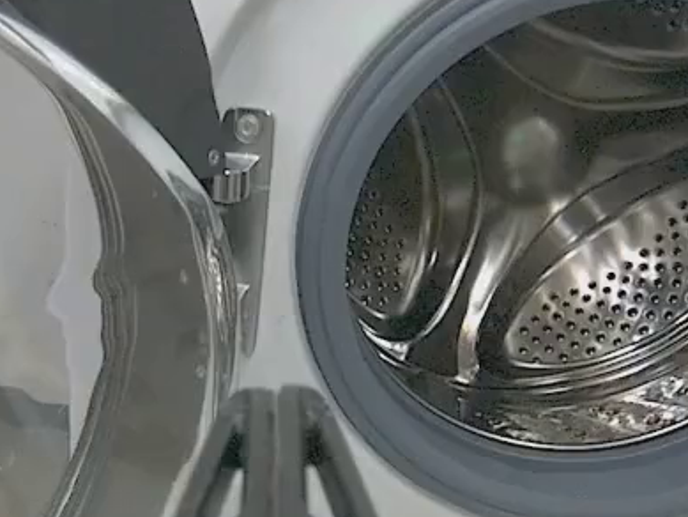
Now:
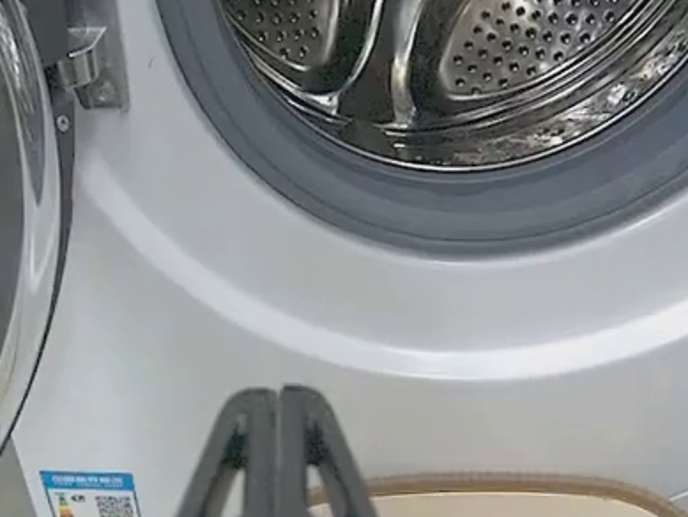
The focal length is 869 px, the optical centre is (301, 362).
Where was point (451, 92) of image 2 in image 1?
[515, 359]
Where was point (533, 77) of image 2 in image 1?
[591, 356]
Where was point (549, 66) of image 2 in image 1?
[607, 349]
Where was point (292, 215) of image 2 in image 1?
[379, 469]
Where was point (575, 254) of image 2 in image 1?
out of view
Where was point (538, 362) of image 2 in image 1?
out of view
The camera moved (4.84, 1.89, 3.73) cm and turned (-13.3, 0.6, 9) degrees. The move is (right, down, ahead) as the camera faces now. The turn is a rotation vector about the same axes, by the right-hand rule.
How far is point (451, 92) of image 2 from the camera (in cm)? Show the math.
Match in image 1: (515, 359)
Lens distortion: small
Corrected for the turn = (515, 359) rotated by (13.3, -0.6, -9) degrees = (493, 120)
Shift in x = 493 − 451 = 42 px
Pixels from centre = 493 − 301 = 192 px
Depth = (focal length × move right − pixels from centre × move ahead) ÷ shift = (869 × 4.84 − 192 × 3.73) ÷ 42 = (4205.96 − 716.16) ÷ 42 = 3489.8 ÷ 42 = 83.1 cm
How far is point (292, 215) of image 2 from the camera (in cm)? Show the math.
Match in image 1: (379, 469)
Lens distortion: small
Corrected for the turn = (379, 469) rotated by (13.3, -0.6, -9) degrees = (370, 254)
Shift in x = 370 − 292 = 78 px
Pixels from centre = 370 − 301 = 69 px
Depth = (focal length × move right − pixels from centre × move ahead) ÷ shift = (869 × 4.84 − 69 × 3.73) ÷ 78 = (4205.96 − 257.37) ÷ 78 = 3948.59 ÷ 78 = 50.6 cm
